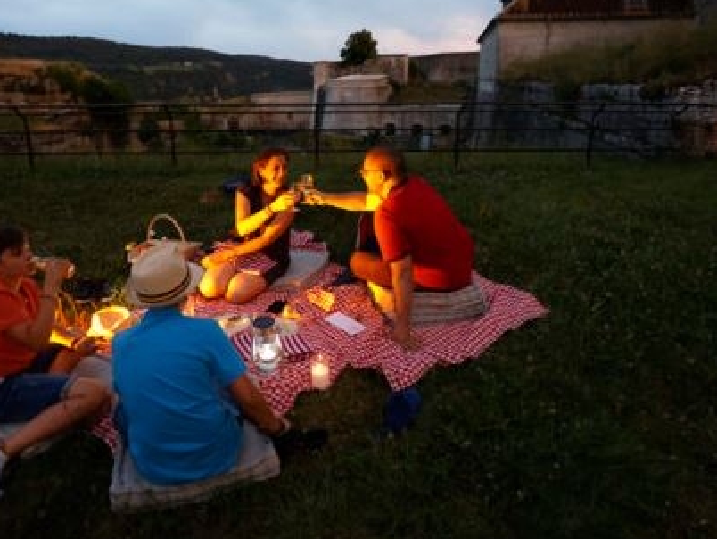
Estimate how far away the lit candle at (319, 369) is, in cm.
393.2
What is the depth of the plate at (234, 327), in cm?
458.8
